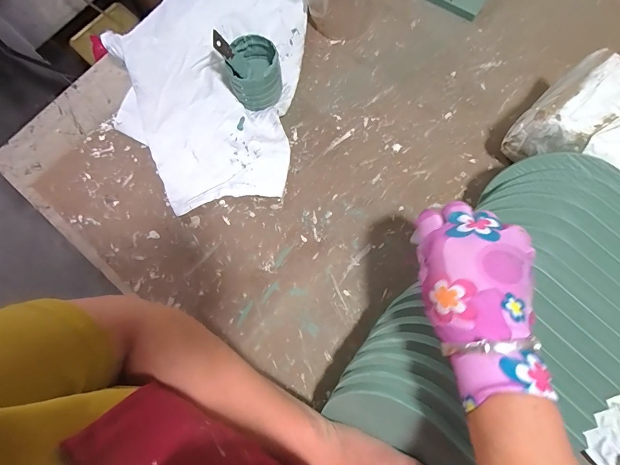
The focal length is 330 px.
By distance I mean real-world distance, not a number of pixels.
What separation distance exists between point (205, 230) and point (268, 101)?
0.188m

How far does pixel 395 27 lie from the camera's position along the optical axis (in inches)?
18.37

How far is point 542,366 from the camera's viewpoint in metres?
0.211

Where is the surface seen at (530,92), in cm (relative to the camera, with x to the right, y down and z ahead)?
(30.1, -19.1, 44.9)

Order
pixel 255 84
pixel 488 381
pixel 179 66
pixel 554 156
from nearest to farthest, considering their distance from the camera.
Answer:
1. pixel 488 381
2. pixel 554 156
3. pixel 255 84
4. pixel 179 66

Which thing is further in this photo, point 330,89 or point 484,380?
point 330,89

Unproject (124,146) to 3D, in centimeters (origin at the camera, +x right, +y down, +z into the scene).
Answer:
(-25.4, -11.8, 44.9)

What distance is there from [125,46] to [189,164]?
0.170 m

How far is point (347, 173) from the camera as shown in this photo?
1.410ft

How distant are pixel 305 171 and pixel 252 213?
0.089 meters

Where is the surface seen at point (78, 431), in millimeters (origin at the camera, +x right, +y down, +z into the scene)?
(-122, 104, 173)

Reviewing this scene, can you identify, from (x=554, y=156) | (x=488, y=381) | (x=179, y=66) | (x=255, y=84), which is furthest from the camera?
(x=179, y=66)

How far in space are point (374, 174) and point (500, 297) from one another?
9.48 inches

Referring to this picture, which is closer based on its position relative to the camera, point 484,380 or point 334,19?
point 484,380

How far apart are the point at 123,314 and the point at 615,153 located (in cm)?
47.6

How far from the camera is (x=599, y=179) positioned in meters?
0.319

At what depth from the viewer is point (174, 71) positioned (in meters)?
0.438

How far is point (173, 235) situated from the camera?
1.378 ft

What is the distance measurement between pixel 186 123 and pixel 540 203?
0.428 metres

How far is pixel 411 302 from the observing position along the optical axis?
32.4 cm

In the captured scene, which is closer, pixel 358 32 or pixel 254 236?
pixel 254 236

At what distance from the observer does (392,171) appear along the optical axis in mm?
431

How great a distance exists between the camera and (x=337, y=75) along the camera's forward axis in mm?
457
